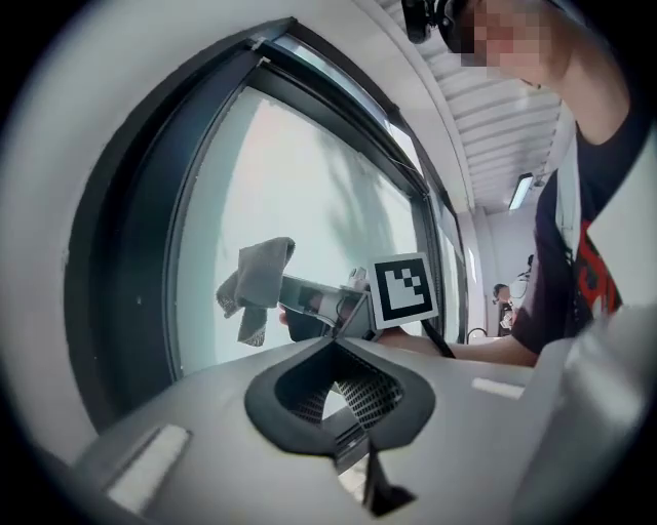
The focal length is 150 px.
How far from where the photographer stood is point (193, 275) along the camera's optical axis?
0.536ft

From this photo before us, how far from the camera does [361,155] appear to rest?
47.7 cm

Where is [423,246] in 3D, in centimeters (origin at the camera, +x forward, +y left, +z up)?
(65.7, -43.7, 6.2)

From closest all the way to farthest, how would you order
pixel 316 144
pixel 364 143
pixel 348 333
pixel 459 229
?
pixel 348 333 → pixel 316 144 → pixel 364 143 → pixel 459 229

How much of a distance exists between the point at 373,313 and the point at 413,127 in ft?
5.63

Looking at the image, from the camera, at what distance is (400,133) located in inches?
31.97

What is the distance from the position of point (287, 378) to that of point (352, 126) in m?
0.55

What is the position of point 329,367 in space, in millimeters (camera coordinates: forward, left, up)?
(92, 0, -72)

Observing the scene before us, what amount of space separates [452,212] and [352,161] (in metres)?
2.58

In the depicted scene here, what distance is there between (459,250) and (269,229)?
2.65m

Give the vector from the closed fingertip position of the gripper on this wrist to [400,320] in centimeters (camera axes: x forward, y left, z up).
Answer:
(1.8, -5.7, -0.2)

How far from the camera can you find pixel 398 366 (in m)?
0.06

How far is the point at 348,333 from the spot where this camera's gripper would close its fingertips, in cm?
2.3

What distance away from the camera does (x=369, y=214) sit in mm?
450

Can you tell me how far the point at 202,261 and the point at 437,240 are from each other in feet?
2.73

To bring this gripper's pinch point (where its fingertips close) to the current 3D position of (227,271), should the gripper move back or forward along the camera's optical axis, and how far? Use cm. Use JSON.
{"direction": "forward", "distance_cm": 8.5}

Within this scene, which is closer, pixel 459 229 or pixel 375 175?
pixel 375 175

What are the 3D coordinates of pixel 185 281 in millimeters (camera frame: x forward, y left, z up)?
(155, 184, -28)

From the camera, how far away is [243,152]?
22.1cm

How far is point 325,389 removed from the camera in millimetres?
87

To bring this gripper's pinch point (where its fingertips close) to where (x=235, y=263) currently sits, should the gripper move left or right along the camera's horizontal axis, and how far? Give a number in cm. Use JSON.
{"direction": "left", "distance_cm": 14.3}

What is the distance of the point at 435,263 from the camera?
61.6 cm

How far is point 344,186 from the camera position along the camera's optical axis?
1.284 ft

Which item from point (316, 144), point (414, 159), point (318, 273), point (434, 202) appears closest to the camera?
point (318, 273)

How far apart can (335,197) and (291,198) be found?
0.407 feet

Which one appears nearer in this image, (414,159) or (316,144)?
(316,144)
